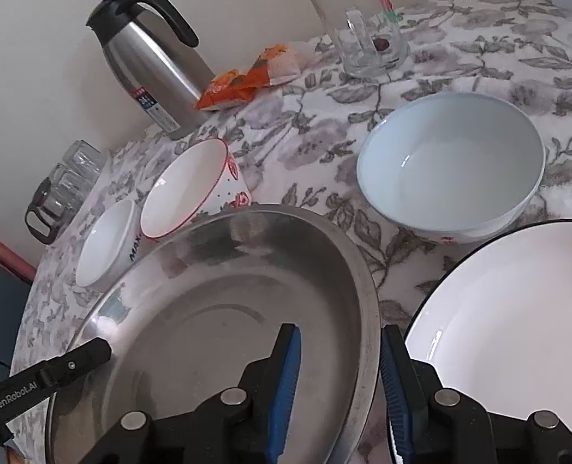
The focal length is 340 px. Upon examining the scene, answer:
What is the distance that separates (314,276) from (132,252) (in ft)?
0.74

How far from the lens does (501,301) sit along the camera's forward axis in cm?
15.2

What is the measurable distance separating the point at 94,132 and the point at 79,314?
1.646ft

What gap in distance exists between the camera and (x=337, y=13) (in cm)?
29.0

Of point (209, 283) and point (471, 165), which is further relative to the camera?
point (209, 283)

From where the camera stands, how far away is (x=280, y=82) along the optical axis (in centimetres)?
42.2

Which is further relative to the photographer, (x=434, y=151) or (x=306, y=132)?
(x=306, y=132)

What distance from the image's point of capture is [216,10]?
0.48 m

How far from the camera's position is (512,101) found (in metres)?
0.22

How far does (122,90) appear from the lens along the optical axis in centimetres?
63.2

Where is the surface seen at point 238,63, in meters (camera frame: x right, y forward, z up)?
(-0.097, 0.564, 0.311)

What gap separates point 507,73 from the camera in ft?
0.80

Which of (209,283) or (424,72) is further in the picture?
(424,72)

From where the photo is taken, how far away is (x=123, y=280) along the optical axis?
25.0 cm

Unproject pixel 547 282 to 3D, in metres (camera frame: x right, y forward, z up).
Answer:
(0.143, 0.143, -0.027)

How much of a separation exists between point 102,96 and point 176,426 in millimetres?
781

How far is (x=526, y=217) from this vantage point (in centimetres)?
17.3

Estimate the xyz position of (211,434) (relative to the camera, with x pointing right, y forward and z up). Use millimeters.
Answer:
(-18, 64, -44)

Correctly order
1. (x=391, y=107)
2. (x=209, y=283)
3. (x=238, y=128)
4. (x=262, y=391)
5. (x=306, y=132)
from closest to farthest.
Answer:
1. (x=262, y=391)
2. (x=209, y=283)
3. (x=391, y=107)
4. (x=306, y=132)
5. (x=238, y=128)

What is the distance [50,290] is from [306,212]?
0.64 meters

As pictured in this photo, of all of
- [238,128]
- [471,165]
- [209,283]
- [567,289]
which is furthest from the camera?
[238,128]

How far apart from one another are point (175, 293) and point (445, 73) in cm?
32.0

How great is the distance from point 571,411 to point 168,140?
63.0cm
